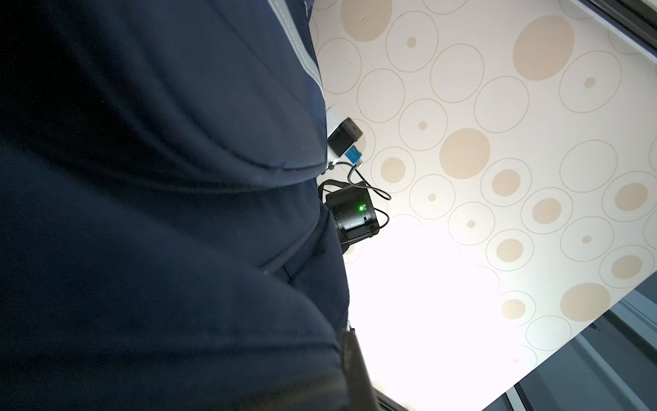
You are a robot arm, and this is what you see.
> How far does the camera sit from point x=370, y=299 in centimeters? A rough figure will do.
Approx. 72 centimetres.
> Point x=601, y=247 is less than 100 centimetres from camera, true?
Yes.
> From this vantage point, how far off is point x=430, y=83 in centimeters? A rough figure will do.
Approx. 53 centimetres.
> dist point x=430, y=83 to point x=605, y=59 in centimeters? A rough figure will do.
Approx. 32 centimetres.
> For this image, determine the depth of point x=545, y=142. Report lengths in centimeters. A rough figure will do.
Approx. 53 centimetres.
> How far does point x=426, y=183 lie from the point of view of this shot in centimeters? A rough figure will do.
Approx. 59 centimetres.
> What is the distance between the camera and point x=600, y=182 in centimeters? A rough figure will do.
Approx. 53 centimetres.
